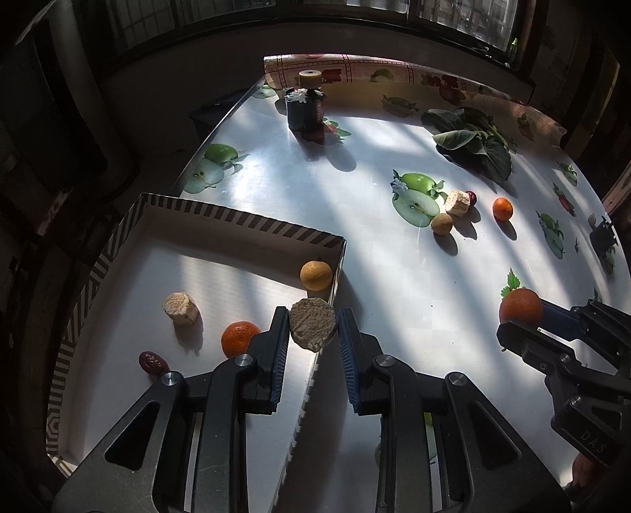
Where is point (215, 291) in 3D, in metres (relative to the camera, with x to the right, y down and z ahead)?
(-0.087, 0.030, 0.205)

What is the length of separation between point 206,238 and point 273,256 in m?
0.074

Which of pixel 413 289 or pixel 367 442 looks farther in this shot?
pixel 413 289

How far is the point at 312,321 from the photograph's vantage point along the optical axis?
11.4cm

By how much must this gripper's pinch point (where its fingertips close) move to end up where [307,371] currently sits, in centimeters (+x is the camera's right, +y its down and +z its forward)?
(-0.4, 5.4, 4.6)

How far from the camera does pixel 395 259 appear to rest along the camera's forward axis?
0.756ft

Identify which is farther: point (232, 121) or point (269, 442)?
point (232, 121)

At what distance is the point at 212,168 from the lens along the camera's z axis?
28.2 cm

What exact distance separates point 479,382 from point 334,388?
14.0 cm

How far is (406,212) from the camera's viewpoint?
0.259 m

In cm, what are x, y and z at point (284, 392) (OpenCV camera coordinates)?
(-2.2, 10.4, 16.7)

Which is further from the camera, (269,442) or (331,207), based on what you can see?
(331,207)

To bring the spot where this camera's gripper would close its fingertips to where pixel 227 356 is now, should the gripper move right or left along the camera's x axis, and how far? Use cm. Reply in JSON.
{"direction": "left", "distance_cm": 6.2}

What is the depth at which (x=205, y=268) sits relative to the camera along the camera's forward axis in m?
0.215

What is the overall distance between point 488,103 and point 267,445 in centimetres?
75.0

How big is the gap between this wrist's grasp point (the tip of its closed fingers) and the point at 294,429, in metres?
0.094

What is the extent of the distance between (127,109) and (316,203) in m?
1.794

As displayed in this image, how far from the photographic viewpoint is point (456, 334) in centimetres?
19.1

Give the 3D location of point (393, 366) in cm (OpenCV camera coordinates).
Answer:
(2.8, 3.8, 7.5)

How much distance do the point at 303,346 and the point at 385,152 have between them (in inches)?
11.75

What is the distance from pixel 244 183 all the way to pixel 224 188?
0.084 feet

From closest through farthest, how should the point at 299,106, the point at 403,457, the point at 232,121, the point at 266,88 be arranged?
the point at 403,457, the point at 299,106, the point at 232,121, the point at 266,88

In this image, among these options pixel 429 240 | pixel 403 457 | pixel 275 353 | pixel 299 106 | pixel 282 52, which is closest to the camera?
pixel 403 457

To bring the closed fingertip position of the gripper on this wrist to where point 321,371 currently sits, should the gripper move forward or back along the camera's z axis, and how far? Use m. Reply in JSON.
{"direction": "forward", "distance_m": 0.049}

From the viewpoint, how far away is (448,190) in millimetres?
278

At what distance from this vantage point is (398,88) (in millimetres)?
399

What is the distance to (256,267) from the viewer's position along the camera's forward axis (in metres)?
0.219
